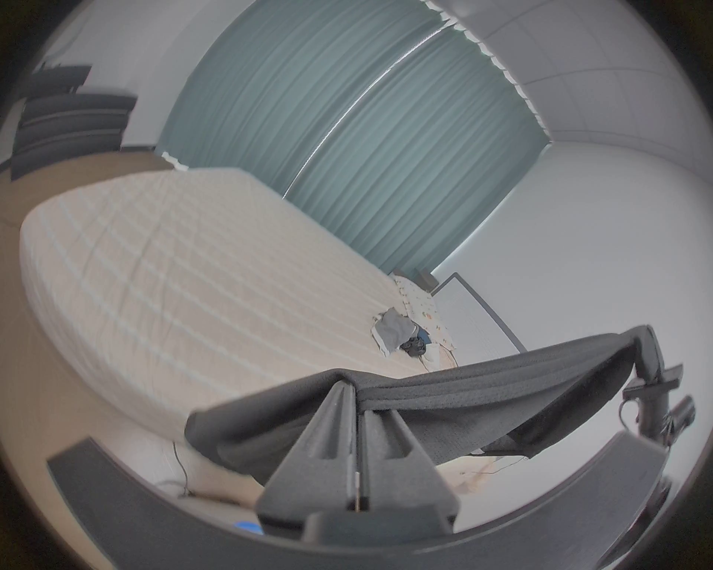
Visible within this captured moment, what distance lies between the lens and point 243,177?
3.727 ft

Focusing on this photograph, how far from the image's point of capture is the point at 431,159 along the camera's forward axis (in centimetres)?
150.1

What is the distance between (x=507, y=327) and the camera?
1.039 metres

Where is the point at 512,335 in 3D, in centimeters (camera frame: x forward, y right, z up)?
(97.9, 97.6, -31.8)

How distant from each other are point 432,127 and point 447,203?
2.419ft

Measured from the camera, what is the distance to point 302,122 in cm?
130.9

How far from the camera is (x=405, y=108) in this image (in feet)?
4.176

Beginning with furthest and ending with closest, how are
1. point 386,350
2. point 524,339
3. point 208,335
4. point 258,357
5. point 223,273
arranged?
point 524,339
point 386,350
point 223,273
point 258,357
point 208,335

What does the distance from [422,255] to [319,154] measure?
4.643ft

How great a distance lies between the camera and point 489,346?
1.072 meters

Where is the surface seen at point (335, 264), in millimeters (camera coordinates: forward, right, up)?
(1102, -117, 113)

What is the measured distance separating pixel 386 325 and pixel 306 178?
4.818 ft

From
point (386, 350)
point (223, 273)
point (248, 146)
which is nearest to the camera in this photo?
point (223, 273)

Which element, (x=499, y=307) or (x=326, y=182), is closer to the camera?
(x=499, y=307)

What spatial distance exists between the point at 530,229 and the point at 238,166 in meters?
2.639

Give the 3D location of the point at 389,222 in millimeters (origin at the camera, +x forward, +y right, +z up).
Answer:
(1800, 327, 601)

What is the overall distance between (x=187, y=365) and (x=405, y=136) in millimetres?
1975

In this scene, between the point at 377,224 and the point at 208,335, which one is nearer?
the point at 208,335

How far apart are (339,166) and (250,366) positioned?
1.676m

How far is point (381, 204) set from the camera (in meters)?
1.712

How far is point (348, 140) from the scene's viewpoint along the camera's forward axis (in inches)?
55.72

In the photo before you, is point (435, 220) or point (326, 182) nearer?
point (326, 182)

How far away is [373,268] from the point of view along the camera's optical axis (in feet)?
5.226
